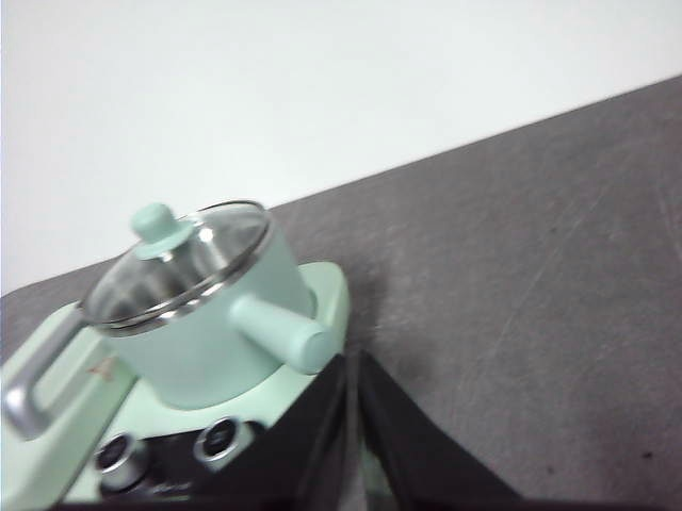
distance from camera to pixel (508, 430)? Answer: around 313 mm
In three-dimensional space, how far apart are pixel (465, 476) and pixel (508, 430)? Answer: around 270 mm
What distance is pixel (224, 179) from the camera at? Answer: around 807 mm
